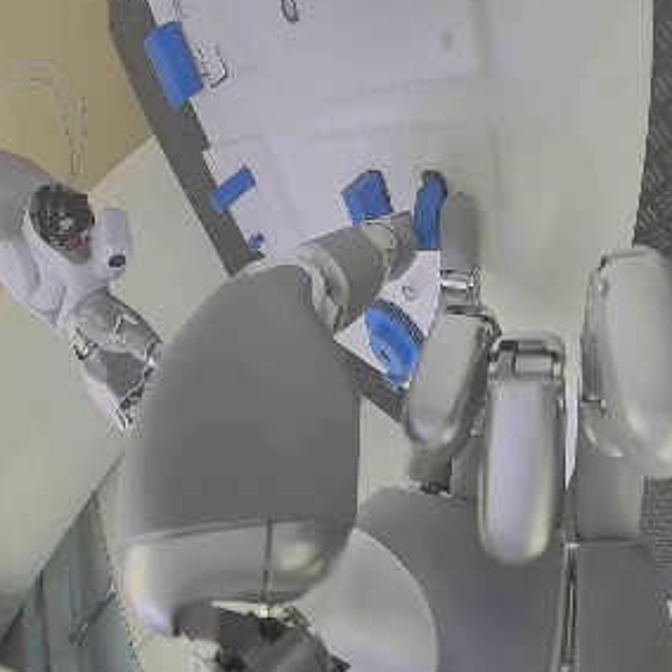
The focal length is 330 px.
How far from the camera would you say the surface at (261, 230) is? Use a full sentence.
The surface at (261, 230) appears at a camera distance of 313 millimeters.
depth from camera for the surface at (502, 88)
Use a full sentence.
The camera is separated from the surface at (502, 88) by 81 millimeters.
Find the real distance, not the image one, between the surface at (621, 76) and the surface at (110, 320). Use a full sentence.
The estimated distance from the surface at (110, 320) to the surface at (621, 76) is 349 millimeters.
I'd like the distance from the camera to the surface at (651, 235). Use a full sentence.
The depth of the surface at (651, 235) is 70 millimeters.
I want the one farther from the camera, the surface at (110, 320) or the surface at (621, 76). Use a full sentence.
Checking the surface at (110, 320) against the surface at (621, 76), the farther from the camera turns out to be the surface at (110, 320).
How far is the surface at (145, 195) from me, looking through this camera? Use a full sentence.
The distance between the camera and the surface at (145, 195) comes out to 1209 millimeters.
